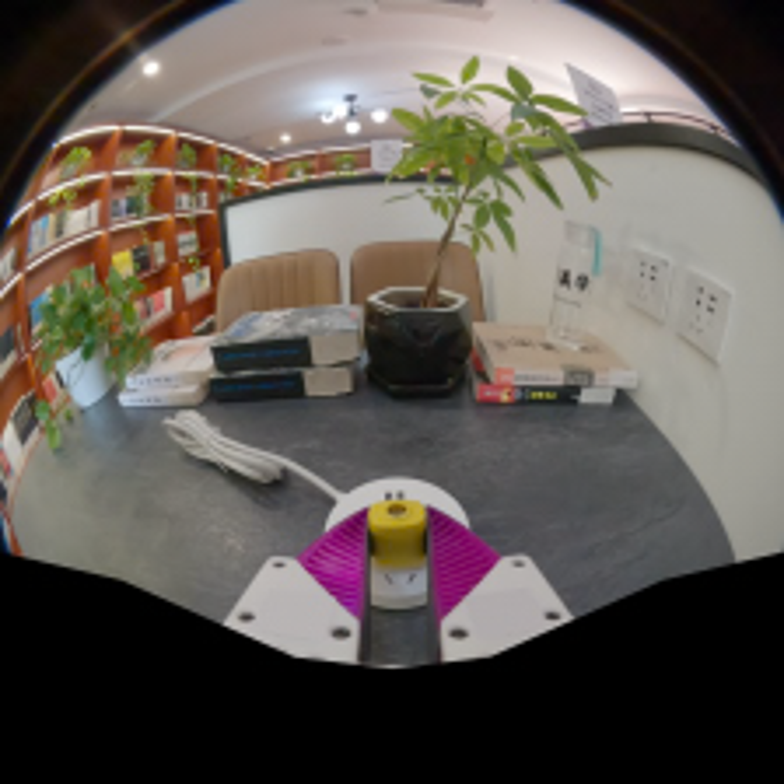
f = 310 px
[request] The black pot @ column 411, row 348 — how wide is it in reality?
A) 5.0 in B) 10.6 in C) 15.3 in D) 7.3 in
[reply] A
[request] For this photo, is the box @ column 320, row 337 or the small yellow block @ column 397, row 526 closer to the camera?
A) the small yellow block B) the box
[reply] A
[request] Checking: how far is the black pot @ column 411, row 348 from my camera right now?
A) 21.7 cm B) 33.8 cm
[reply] B
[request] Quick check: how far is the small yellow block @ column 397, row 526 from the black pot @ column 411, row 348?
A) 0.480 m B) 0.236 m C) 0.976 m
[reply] B
